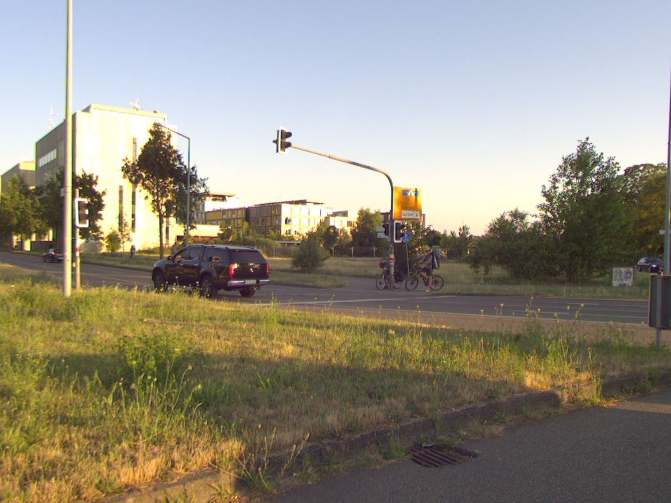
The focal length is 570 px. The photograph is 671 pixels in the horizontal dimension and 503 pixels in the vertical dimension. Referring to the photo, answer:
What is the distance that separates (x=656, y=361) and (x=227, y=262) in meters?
13.6

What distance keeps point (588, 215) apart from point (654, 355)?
82.1 ft

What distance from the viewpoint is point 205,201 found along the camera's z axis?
44638 mm

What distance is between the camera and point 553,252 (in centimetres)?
3088

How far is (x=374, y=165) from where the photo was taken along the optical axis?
25584mm

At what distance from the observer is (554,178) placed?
105ft

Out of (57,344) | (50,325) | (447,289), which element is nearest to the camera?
(57,344)

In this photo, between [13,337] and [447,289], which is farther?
[447,289]

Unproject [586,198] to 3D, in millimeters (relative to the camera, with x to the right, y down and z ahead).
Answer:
(13695, -2804, 31448)

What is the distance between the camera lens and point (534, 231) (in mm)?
31058

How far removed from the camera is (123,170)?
143 ft

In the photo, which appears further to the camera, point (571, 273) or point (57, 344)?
point (571, 273)

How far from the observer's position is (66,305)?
36.6 feet

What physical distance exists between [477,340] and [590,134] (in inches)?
1053

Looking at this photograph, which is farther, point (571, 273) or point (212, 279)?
point (571, 273)

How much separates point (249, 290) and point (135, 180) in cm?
2622

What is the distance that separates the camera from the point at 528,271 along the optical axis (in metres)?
32.3

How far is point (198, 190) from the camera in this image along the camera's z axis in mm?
44375

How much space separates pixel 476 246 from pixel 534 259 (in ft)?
12.6

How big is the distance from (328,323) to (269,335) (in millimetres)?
1437

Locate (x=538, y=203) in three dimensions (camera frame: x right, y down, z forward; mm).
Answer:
(10970, -2530, 31212)

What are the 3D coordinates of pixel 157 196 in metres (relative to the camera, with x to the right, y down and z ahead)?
(-14.14, -4.19, 44.87)

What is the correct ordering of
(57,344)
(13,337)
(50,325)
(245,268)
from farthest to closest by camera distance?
(245,268), (50,325), (13,337), (57,344)
